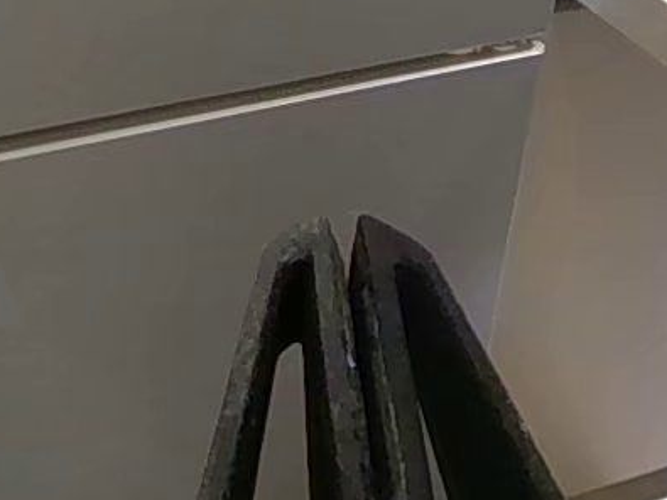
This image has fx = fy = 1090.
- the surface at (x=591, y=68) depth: 92.1 centimeters
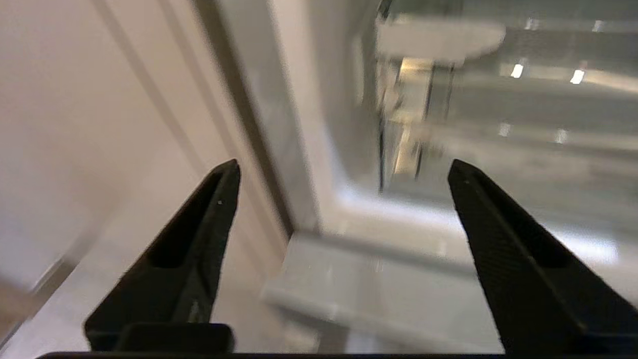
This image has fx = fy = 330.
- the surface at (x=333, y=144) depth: 21.9 centimeters
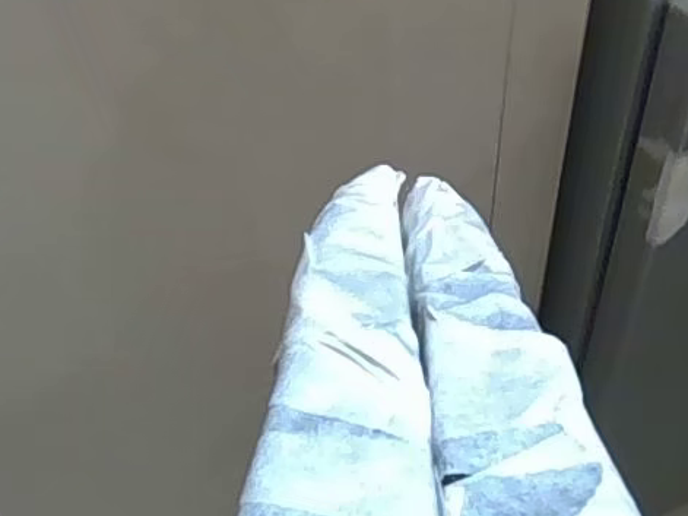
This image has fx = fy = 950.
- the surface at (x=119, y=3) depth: 52.1 centimeters
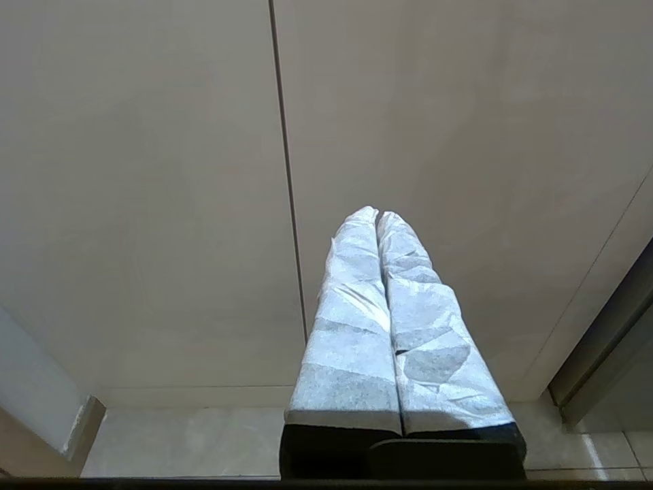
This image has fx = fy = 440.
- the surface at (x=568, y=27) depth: 43.1 centimeters
